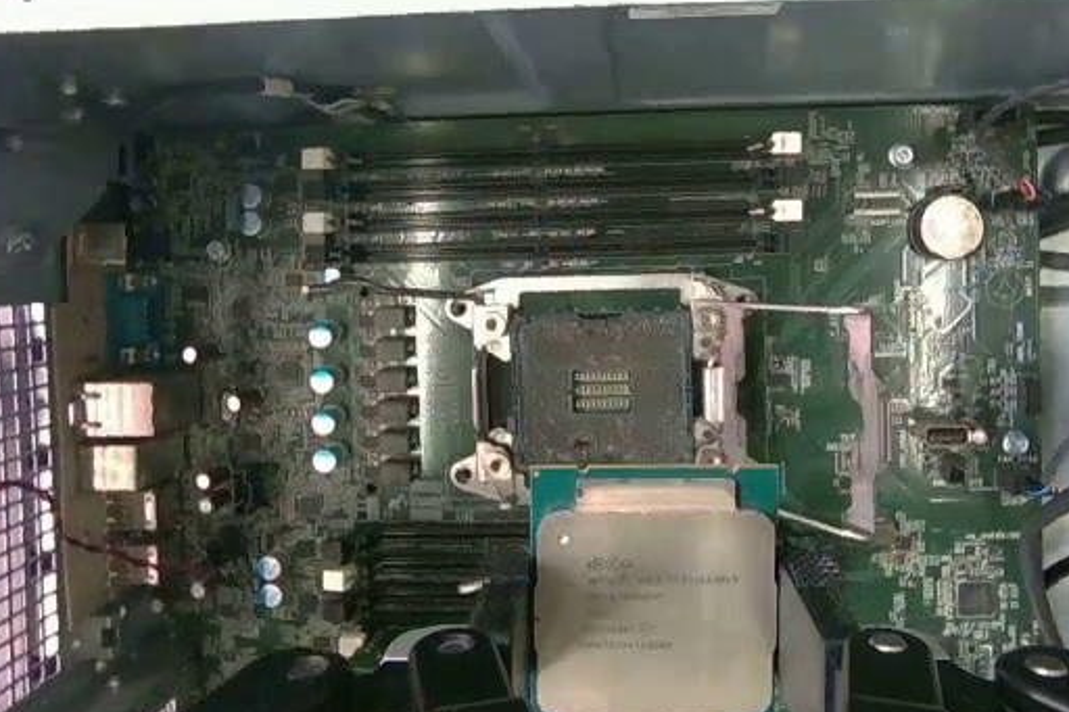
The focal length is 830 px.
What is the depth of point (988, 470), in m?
0.274
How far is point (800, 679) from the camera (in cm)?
13.0
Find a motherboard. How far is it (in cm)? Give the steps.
Pixel: (234, 358)
Opposite edges: (194, 400), (1035, 388)
Span in pixels = √((1035 - 194)² + (400 - 388)²) = 841 px
Physical span ≈ 28.3 cm
Depth = focal length · physical span / span in pixels = 830 · 28.3 / 841 = 27.9 cm
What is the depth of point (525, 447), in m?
0.278
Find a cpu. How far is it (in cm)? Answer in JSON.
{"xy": [654, 608], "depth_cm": 15.1}
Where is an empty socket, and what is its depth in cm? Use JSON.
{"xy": [604, 389], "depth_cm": 27.6}
